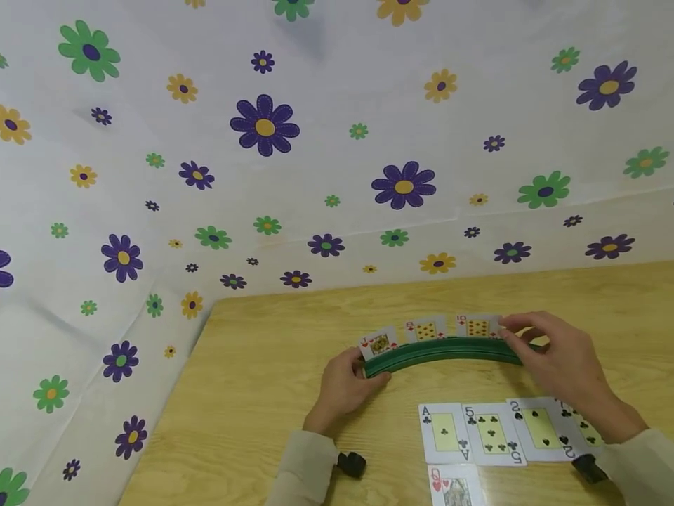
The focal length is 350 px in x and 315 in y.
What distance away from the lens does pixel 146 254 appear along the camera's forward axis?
682 mm

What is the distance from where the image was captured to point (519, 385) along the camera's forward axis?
0.526 meters

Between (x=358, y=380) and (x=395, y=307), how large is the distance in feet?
0.659

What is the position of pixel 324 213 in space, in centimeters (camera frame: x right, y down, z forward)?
(-2.3, -7.8, 61.1)

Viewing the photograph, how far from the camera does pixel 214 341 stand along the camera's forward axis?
752 millimetres

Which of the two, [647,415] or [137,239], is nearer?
[647,415]

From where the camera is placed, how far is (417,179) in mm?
540

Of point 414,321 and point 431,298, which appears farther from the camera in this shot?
point 431,298

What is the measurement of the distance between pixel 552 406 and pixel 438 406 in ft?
0.499

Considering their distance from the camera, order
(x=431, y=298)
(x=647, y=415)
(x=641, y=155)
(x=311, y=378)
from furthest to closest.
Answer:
1. (x=431, y=298)
2. (x=311, y=378)
3. (x=641, y=155)
4. (x=647, y=415)

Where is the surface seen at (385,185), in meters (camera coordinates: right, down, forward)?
(0.077, -0.120, 0.554)

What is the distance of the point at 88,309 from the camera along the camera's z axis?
1.765 ft

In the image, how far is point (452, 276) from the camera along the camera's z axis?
71.0 centimetres

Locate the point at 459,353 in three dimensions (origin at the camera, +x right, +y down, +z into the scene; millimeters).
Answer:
(202, 186, 581)

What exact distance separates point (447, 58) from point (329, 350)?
0.547m

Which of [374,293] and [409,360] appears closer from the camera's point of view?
[409,360]

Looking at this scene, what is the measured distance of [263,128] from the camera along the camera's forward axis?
19.47 inches

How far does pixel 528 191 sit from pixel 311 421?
1.635 feet

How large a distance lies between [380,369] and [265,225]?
35.0 cm

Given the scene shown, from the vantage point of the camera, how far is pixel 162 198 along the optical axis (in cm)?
65.6

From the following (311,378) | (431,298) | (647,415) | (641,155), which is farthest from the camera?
(431,298)

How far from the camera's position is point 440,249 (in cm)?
65.8

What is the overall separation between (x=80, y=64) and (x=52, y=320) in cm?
39.2
